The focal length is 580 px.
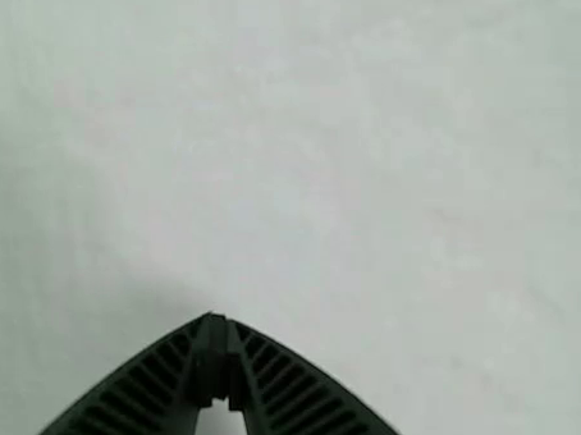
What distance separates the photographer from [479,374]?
0.135 meters

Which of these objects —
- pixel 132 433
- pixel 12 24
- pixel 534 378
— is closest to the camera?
pixel 132 433

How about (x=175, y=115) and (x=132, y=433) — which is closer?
(x=132, y=433)

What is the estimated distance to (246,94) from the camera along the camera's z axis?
159mm

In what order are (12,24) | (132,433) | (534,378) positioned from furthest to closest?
(12,24)
(534,378)
(132,433)

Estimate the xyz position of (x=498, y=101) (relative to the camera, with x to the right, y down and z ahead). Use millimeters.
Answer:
(50, -28, 145)

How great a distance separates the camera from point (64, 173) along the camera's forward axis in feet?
0.549

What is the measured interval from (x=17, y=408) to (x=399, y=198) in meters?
0.121

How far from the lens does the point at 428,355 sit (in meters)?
0.138

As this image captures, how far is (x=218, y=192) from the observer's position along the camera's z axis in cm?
15.6

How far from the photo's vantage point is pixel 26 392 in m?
0.159

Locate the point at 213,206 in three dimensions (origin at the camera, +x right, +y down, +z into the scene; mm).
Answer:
(-21, -3, 156)

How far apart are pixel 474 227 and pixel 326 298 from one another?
0.039m

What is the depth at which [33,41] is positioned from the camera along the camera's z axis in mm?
177

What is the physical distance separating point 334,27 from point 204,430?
0.111 m

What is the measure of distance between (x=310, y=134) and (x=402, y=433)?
7.8 centimetres

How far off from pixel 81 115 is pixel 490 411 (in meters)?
0.136

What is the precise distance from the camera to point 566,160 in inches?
5.48

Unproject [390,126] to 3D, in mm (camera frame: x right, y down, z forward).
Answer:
(25, -23, 149)

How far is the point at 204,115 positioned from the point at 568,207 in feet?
0.310

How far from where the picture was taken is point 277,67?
0.158m

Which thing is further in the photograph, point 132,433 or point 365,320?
point 365,320

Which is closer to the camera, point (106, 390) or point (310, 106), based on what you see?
point (106, 390)
